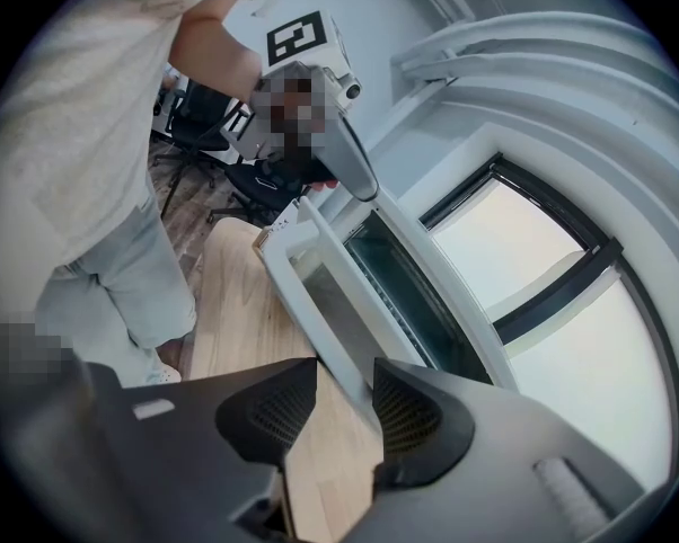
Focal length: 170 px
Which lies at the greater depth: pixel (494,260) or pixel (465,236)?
Pixel (465,236).

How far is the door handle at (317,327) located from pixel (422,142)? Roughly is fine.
1500mm.

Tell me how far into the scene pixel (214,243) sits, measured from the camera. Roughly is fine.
295mm.

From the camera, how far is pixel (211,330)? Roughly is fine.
211mm.

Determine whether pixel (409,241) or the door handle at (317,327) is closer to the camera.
The door handle at (317,327).

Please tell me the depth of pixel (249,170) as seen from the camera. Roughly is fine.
1106mm.

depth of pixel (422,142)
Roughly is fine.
1018mm.

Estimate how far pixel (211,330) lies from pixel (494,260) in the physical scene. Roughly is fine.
1186mm.

